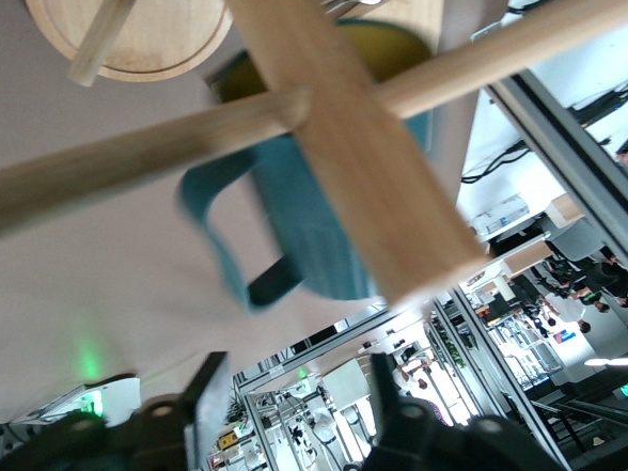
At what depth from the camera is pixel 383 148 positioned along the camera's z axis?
3.25 inches

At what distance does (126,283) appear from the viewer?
0.64 metres

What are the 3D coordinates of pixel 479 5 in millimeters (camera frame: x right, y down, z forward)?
(181, -252, 444)

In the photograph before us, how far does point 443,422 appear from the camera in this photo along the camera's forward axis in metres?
0.13

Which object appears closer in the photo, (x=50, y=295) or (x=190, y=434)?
(x=190, y=434)

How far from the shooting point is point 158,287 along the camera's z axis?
0.71 meters

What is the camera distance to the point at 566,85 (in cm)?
72.9

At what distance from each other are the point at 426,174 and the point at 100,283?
630mm

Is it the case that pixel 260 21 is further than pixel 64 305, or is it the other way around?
pixel 64 305

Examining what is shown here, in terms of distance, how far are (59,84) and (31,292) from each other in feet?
1.13

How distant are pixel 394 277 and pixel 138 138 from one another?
0.173 ft

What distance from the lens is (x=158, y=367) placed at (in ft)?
3.69

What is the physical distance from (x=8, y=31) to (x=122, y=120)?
0.358ft

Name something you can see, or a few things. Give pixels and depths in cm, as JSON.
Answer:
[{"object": "thin peg", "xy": [127, 179], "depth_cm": 7.1}, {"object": "central post", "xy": [342, 153], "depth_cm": 8.7}]

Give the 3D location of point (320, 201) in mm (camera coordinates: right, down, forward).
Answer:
(2, -10, 124)

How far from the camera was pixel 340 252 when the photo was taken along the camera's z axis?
0.14 metres

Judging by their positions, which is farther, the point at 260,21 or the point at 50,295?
the point at 50,295

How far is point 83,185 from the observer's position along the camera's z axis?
67 mm
